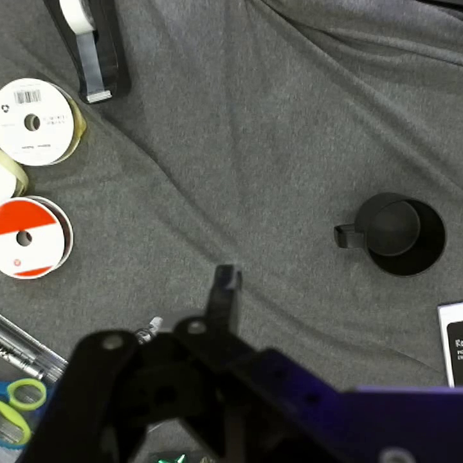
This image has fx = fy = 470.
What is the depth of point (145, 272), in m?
0.60
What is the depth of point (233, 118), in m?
0.57
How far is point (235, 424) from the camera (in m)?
0.10
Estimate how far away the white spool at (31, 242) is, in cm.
54.9
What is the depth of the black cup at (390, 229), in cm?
54.1
